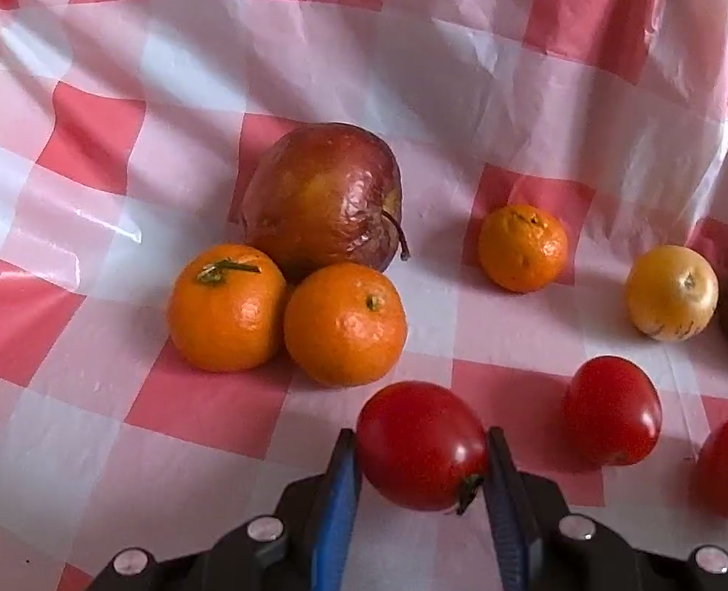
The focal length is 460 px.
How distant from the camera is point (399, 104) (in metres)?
0.18

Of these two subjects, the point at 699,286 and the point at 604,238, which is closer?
the point at 699,286

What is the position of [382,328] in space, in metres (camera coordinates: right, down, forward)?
(0.006, 0.010, 0.145)

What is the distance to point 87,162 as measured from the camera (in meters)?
0.20

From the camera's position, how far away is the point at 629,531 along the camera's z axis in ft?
0.38

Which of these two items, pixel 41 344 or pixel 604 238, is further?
pixel 604 238

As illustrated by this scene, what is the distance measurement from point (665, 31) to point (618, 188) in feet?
0.26

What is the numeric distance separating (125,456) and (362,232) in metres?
0.12

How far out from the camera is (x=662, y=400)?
15.6 centimetres

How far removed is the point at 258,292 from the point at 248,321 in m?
0.01

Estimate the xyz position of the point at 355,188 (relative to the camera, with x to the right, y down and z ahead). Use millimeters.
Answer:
(-4, -38, 159)

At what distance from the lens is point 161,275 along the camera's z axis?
0.660 ft

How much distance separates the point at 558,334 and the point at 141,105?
22.5cm

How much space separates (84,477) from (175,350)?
6.3 centimetres

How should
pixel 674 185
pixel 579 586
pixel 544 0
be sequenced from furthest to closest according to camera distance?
pixel 674 185, pixel 544 0, pixel 579 586

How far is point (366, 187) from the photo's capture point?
16.1 centimetres

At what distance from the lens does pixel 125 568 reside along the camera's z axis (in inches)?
2.55

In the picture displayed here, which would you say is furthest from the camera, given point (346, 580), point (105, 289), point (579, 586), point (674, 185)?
point (105, 289)

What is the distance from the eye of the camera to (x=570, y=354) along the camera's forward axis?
0.569 feet

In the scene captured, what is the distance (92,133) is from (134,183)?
0.04 m

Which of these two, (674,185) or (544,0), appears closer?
(544,0)

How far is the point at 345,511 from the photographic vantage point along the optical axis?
3.75 inches

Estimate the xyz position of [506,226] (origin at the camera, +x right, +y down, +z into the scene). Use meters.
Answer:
(0.059, -0.030, 0.185)
